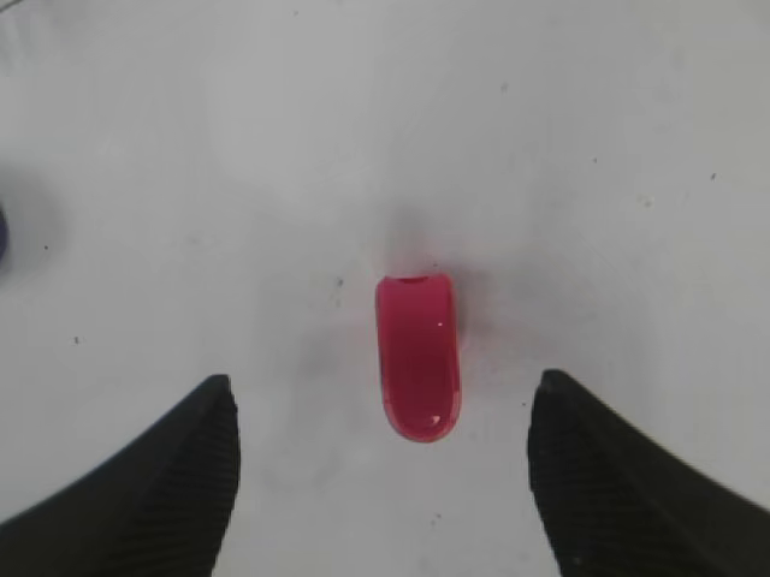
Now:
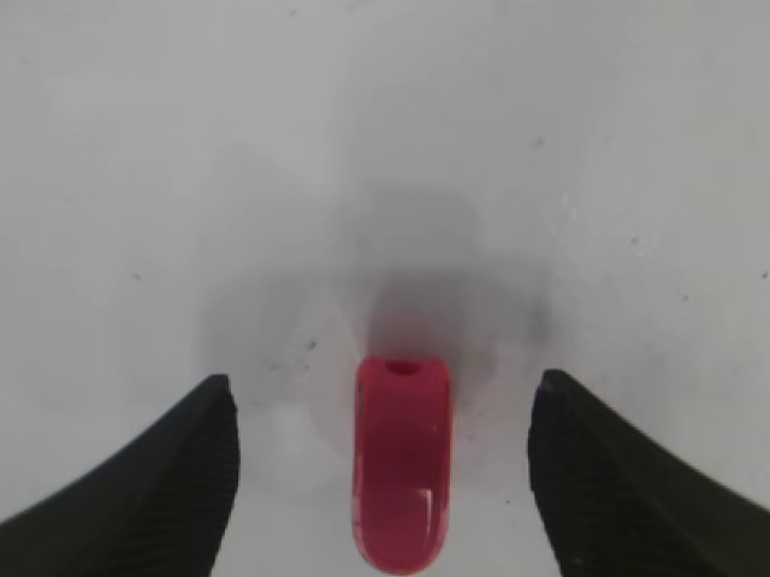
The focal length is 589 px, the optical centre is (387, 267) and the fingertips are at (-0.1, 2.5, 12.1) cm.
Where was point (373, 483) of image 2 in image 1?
[396, 368]
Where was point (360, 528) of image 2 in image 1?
[389, 402]
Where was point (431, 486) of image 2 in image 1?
[442, 365]
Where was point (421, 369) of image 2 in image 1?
[428, 279]
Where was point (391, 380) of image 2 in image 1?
[403, 288]
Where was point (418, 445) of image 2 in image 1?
[428, 339]
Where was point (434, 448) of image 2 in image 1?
[442, 336]
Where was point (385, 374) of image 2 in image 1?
[398, 285]
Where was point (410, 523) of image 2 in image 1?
[429, 397]
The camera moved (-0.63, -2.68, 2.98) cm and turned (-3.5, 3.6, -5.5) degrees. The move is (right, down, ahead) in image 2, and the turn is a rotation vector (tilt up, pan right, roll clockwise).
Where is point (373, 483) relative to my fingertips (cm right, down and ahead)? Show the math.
Match in image 1: (396, 368)
Lens distortion: small
With the camera's turn undone = (396, 368) rotated by (3.5, -3.6, 5.5) degrees = (351, 330)
Parallax in y = 330 - 483 = -153 px
Pixels from centre = 330 - 267 = 63 px
Depth = (focal length * move down - pixels from centre * move ahead) / parallax = (589 * (-2.68) - 63 * 2.98) / (-153) = (-1578.52 - 187.74) / (-153) = -1766.26 / (-153) = 11.5 cm
Right of the camera = (x - centre x) * depth / focal length = (373 - 387) * 11.5 / 589 = -0.3 cm
Down from the camera = (y - centre y) * depth / focal length = (483 - 267) * 11.5 / 589 = 4.2 cm
Offset = (right, down, depth) - fingertips = (-0.3, 4.2, 11.5) - (-0.1, 2.5, 12.1) = (-0.2, 1.7, -0.6) cm
Between the fingers? maybe
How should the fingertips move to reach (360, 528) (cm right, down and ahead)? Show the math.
Match in image 1: (389, 402)
Lens distortion: small
With the camera's turn undone = (389, 402) rotated by (3.5, -3.6, 5.5) degrees = (341, 363)
Parallax in y = 363 - 528 = -165 px
Pixels from centre = 363 - 267 = 96 px
Depth = (focal length * move down - pixels from centre * move ahead) / parallax = (589 * (-2.68) - 96 * 2.98) / (-165) = (-1578.52 - 286.08) / (-165) = -1864.6 / (-165) = 11.3 cm
Right of the camera = (x - centre x) * depth / focal length = (360 - 387) * 11.3 / 589 = -0.5 cm
Down from the camera = (y - centre y) * depth / focal length = (528 - 267) * 11.3 / 589 = 5.0 cm
Offset = (right, down, depth) - fingertips = (-0.5, 5.0, 11.3) - (-0.1, 2.5, 12.1) = (-0.4, 2.5, -0.8) cm
Between the fingers? no
